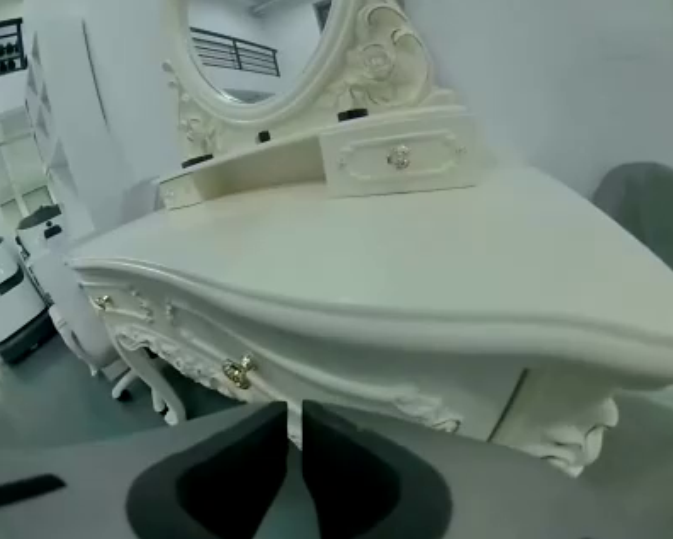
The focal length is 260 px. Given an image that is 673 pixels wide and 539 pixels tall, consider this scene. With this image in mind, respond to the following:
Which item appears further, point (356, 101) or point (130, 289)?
point (356, 101)

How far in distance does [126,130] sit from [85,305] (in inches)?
32.69

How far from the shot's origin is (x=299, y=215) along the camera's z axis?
265mm

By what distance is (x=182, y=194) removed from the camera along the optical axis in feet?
1.85

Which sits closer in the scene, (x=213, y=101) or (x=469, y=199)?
(x=469, y=199)

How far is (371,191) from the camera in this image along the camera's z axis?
0.929 feet

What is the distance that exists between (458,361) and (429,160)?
0.22 meters

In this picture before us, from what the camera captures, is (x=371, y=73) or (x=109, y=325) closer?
(x=371, y=73)

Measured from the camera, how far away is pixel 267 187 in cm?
55.0

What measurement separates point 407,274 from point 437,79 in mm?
432

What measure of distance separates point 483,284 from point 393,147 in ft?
0.64

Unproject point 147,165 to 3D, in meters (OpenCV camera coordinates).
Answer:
(-0.740, -0.429, 0.813)

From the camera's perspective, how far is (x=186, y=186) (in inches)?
21.53

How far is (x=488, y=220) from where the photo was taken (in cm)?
17.4

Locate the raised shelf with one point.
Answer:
(260, 160)

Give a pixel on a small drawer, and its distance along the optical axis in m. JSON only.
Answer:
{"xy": [398, 157], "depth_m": 0.255}

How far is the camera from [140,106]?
0.69 metres

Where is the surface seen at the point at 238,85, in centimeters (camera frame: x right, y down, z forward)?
(-22.4, -45.7, 52.3)

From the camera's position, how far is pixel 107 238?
45.5cm
